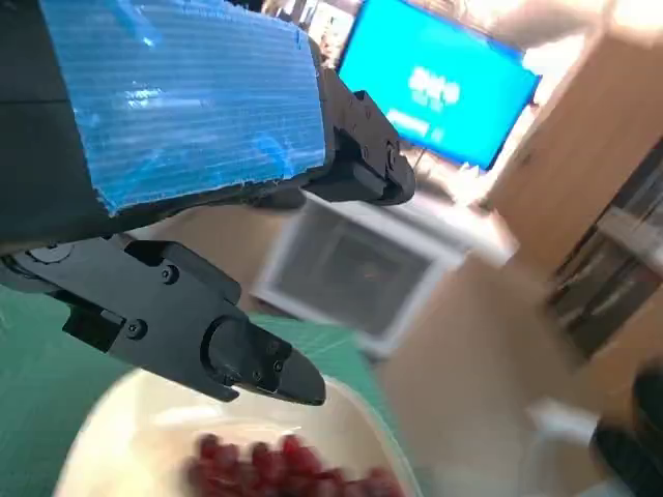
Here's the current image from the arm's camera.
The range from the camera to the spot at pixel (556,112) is 333.1 cm.
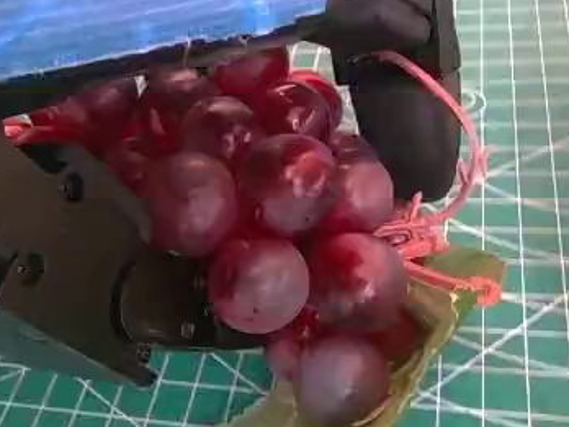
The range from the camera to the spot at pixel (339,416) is 11.3 cm.
